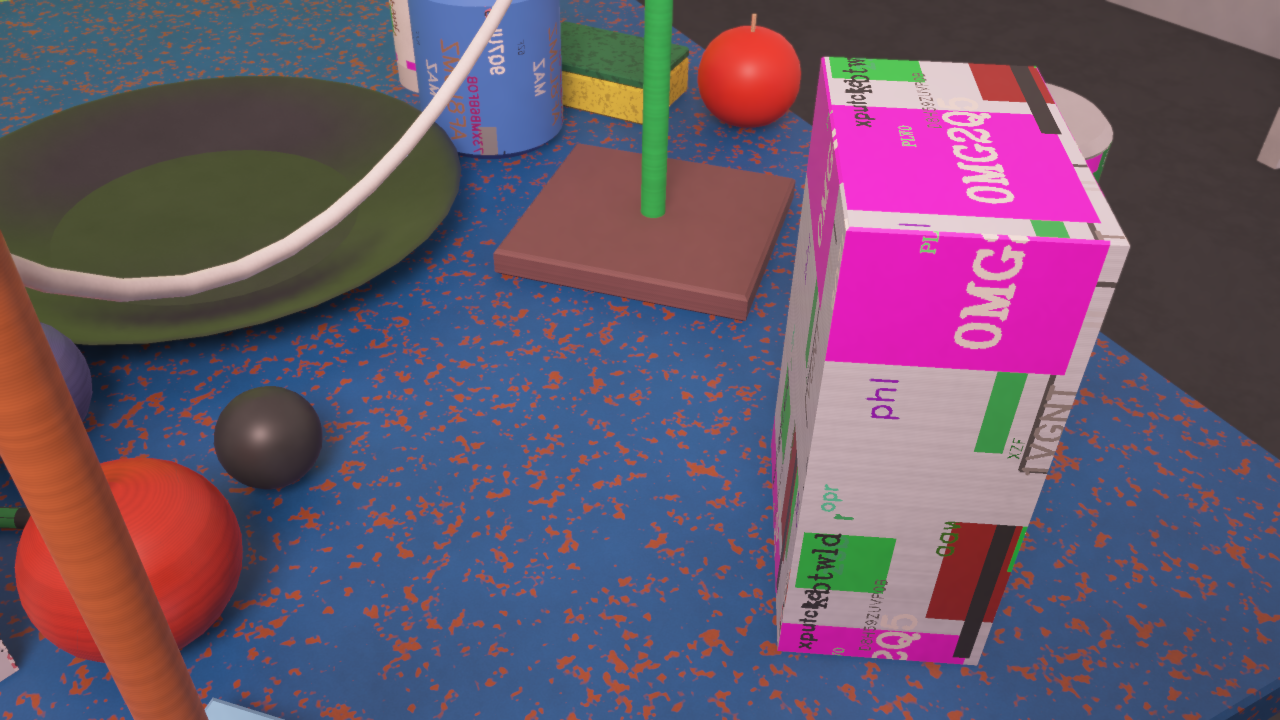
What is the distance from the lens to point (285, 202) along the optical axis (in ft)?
1.892

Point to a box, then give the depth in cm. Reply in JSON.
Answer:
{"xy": [928, 351], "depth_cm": 27.6}

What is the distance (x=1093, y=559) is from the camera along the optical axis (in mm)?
395

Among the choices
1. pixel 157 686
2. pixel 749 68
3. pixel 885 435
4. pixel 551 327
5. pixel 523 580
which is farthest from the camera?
pixel 749 68

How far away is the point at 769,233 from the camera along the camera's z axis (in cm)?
54.0

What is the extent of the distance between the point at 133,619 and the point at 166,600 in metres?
0.137

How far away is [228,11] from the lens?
0.798m

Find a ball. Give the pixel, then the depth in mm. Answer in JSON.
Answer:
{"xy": [268, 437], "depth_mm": 391}

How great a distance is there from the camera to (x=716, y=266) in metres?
0.516

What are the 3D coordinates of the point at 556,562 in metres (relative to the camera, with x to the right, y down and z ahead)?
(-0.031, 0.075, 0.390)

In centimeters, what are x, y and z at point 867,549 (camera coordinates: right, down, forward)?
(7.0, 5.8, 32.5)

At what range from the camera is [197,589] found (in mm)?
331

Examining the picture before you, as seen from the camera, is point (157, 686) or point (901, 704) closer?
point (157, 686)

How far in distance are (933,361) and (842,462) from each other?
43 millimetres

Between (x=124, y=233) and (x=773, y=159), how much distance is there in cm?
36.1

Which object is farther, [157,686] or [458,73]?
[458,73]

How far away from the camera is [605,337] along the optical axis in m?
0.495

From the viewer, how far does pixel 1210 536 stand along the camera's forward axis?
0.405 meters

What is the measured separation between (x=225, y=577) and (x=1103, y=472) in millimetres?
336
